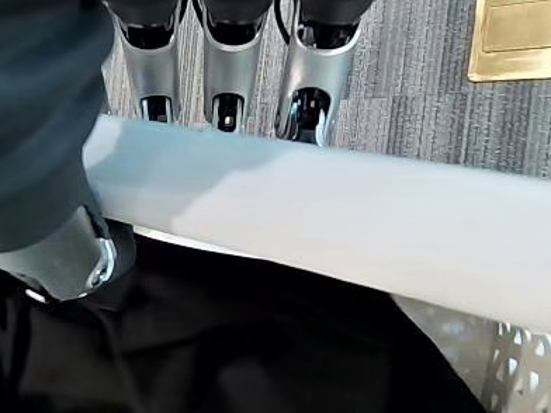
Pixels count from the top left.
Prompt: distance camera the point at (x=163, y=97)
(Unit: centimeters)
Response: about 14.6 cm

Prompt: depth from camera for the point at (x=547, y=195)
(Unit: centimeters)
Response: about 8.1 cm

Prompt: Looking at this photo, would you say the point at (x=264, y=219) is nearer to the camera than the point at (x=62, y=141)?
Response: no

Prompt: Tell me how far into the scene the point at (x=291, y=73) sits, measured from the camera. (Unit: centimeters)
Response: about 14.2 cm

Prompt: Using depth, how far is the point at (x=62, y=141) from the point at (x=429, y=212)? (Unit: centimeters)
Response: about 6.1 cm

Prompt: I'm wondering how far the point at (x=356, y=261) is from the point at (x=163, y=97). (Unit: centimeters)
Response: about 9.3 cm

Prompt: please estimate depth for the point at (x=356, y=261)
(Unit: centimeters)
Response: about 8.3 cm

